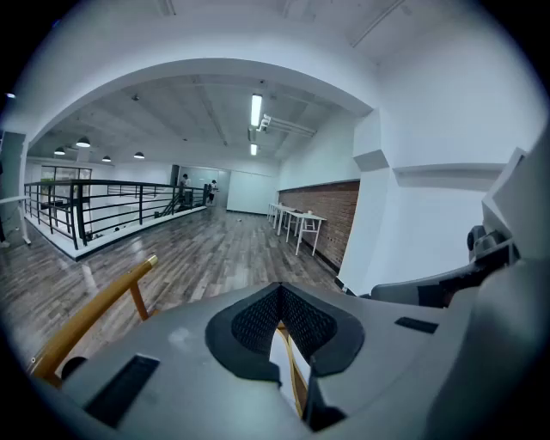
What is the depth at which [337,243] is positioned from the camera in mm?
1960

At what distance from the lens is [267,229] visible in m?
3.973

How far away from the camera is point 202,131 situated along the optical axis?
12.581 feet

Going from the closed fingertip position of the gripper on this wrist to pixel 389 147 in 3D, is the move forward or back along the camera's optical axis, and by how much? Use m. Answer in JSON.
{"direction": "forward", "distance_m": 0.829}

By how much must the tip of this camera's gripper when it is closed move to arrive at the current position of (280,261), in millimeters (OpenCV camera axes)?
(41, 618, 1914)

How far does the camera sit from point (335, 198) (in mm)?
2145

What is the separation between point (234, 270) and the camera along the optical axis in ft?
5.150

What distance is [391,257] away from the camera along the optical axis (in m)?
1.059

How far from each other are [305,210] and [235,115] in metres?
3.307

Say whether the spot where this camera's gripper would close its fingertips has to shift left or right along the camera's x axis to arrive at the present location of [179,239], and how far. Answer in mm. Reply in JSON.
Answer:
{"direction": "left", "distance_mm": 1845}

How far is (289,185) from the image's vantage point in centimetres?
432.9

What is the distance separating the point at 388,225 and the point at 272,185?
5.127m

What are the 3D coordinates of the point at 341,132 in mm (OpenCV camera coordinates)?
(1087, -1481, 1843)

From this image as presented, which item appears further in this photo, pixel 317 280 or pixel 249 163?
pixel 249 163

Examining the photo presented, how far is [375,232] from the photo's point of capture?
1123 millimetres

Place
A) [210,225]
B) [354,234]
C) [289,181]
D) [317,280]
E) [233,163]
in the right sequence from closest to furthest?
[354,234] < [317,280] < [210,225] < [289,181] < [233,163]

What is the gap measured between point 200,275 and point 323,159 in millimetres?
2786

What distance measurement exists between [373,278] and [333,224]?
113.4cm

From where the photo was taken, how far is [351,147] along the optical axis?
1.616m

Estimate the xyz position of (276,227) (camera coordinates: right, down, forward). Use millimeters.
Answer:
(-41, 253, 4340)

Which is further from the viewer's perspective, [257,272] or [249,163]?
[249,163]

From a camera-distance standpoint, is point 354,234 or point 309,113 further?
point 309,113

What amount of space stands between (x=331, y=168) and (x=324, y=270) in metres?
1.711

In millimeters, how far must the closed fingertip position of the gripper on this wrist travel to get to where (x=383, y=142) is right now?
1510

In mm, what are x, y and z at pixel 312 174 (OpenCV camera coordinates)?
(786, -1015, 2801)

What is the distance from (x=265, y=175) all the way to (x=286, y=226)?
2659mm

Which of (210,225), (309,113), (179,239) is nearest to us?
(179,239)
